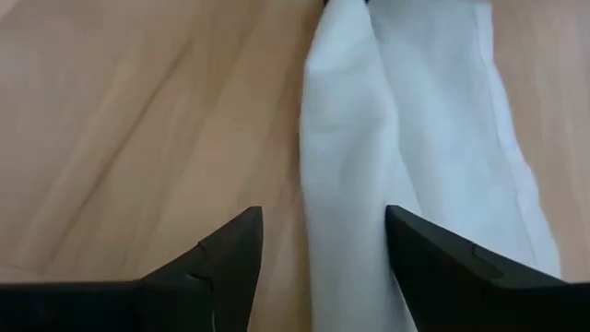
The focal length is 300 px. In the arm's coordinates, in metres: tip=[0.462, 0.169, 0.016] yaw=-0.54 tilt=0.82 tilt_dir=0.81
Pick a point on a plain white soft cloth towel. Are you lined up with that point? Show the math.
Plain white soft cloth towel: at (410, 146)
Going straight down, the gripper lands at: (313, 228)
Offset right in the image ≈ 0.054 m
Offset up in the image ≈ 0.046 m
Image right, in the arm's axes = (cos(yaw), sin(yaw)) = (cos(-0.54), sin(-0.54)) = (0.858, -0.514)
Image up, in the arm's axes = (-sin(yaw), cos(yaw)) = (0.514, 0.858)
Move = offset right · image right + offset up · image up = 0.054 · (0.858, -0.514) + 0.046 · (0.514, 0.858) = (0.070, 0.012) m
Goal = tip + move = (0.462, 0.169) + (0.070, 0.012) = (0.532, 0.181) m
Distance to move = √(0.070² + 0.012²) = 0.071 m
Lined up (within 0.02 m)? 0.071 ≥ 0.02, so no
